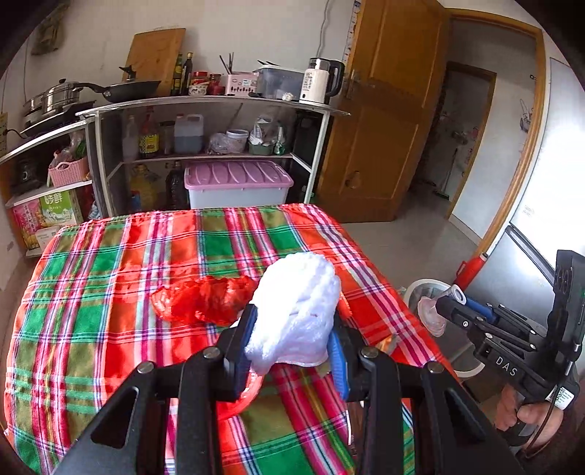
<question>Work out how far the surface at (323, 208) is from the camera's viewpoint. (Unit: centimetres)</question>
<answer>Somewhere near 135.1 centimetres.</answer>
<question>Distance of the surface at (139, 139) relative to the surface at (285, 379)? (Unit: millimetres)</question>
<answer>1196 millimetres or so.</answer>
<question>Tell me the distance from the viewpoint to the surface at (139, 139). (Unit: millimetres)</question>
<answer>The depth is 835 millimetres.</answer>
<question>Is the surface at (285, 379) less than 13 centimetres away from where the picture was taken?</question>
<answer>no</answer>
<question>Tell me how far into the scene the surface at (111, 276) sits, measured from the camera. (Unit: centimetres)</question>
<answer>23.4 centimetres.</answer>
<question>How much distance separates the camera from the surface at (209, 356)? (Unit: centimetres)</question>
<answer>7.1 centimetres or so.</answer>
